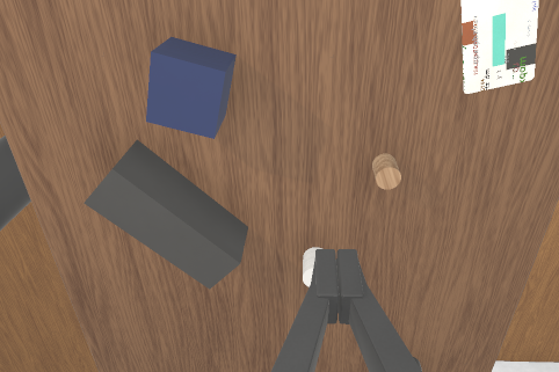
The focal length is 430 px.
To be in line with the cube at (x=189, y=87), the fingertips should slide 91 millimeters to the left.
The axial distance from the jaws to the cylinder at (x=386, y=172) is 207 millimeters.
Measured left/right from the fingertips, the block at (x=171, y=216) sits 120 millimeters to the left.
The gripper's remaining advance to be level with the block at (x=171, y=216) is 178 millimeters.
